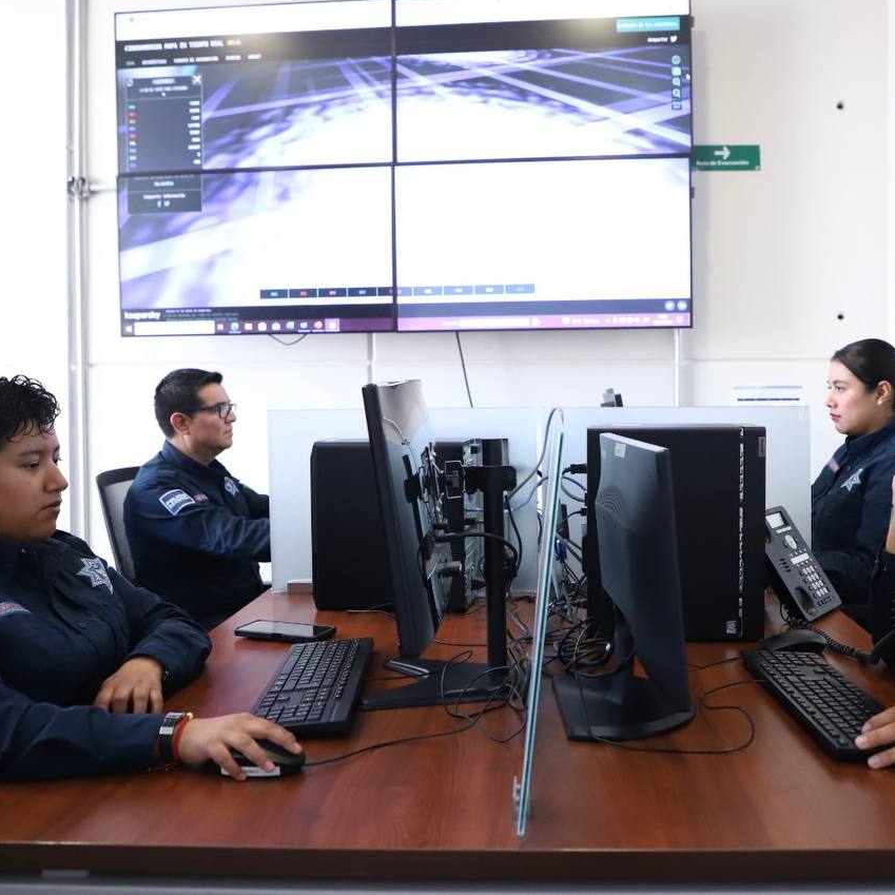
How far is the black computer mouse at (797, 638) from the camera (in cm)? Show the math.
Opposite edges: (762, 641), (827, 643)
Actual size across the view ≈ 12.2 cm
Size in the image = sqrt((827 - 762)^2 + (643 - 641)^2) = 65 px
Focal length ≈ 940 px
Distance = focal length * actual size / size in the image = 940 * 12.2 / 65 = 176.4 cm
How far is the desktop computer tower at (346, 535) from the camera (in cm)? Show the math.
Opposite edges: (348, 440), (352, 611)
Actual size across the view ≈ 38.4 cm
Size in the image = sqrt((352 - 348)^2 + (611 - 440)^2) = 171 px
Distance = focal length * actual size / size in the image = 940 * 38.4 / 171 = 211.1 cm
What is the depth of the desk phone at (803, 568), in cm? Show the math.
Opposite edges: (766, 509), (828, 614)
Actual size across the view ≈ 25.6 cm
Size in the image = sqrt((828 - 766)^2 + (614 - 509)^2) = 122 px
Distance = focal length * actual size / size in the image = 940 * 25.6 / 122 = 197.2 cm
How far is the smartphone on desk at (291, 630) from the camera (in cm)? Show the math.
Opposite edges: (235, 628), (334, 636)
Actual size across the view ≈ 20.0 cm
Size in the image = sqrt((334 - 235)^2 + (636 - 628)^2) = 99 px
Distance = focal length * actual size / size in the image = 940 * 20.0 / 99 = 189.9 cm
